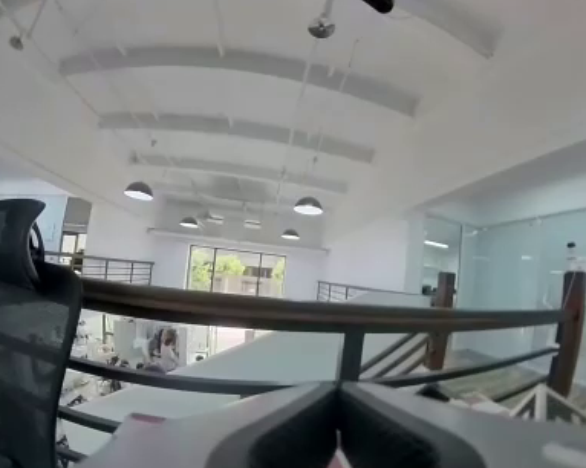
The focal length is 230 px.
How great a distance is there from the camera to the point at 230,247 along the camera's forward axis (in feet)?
18.992

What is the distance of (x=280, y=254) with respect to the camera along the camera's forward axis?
586.7 centimetres

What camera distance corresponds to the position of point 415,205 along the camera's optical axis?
2941 millimetres

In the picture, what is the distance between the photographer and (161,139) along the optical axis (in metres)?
4.327

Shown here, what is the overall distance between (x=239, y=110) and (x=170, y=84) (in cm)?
114.2

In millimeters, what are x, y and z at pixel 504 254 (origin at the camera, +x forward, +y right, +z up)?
(2875, 3463, -230)

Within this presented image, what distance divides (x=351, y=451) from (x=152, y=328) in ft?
23.291

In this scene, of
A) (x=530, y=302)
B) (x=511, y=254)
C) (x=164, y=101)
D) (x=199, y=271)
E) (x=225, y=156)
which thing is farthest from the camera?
(x=199, y=271)

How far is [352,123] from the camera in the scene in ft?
11.746

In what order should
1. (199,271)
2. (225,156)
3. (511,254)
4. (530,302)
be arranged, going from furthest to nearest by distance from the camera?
(199,271), (225,156), (511,254), (530,302)

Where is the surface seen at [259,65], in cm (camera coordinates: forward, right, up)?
(274.3, -48.6, 218.6)

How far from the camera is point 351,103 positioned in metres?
3.162

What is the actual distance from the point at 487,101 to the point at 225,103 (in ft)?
11.715

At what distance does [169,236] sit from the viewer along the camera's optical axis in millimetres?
5771

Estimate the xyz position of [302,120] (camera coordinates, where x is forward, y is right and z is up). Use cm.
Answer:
(372.0, 11.3, 189.3)

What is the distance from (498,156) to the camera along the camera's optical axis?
1665 millimetres

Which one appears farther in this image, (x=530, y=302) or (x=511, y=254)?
(x=511, y=254)

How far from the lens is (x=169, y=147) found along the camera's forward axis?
460.4 centimetres

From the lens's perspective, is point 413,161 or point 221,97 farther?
point 221,97

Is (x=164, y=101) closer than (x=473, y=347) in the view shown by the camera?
No

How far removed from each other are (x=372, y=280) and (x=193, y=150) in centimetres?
445.8

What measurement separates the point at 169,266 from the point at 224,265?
4.792 ft

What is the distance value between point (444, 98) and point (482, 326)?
3125mm
